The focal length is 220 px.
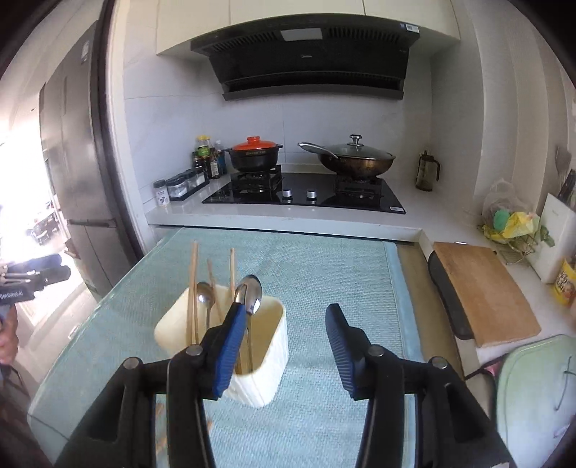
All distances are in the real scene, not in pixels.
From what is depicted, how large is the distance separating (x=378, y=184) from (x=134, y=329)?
896 mm

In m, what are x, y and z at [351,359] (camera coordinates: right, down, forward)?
(0.025, 0.041, 0.073)

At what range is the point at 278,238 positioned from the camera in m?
0.66

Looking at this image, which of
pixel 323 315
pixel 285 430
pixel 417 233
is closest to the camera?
pixel 285 430

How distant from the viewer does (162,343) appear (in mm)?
236

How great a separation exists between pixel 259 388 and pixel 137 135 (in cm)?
93.9

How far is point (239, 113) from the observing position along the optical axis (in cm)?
101.8

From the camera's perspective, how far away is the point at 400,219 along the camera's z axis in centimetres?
62.8

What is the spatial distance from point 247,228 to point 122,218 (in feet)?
1.86

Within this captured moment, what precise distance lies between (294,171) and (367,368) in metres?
1.17

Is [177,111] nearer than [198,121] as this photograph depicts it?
Yes

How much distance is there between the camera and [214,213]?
2.374 feet

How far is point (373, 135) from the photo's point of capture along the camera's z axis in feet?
3.09

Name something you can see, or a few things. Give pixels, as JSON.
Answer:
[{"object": "wooden cutting board", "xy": [482, 292]}]

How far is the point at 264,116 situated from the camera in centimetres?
100.9

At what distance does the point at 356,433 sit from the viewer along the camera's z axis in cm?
22.2

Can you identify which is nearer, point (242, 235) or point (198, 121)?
point (242, 235)

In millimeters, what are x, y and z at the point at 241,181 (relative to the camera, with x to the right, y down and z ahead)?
(-183, -284, 889)
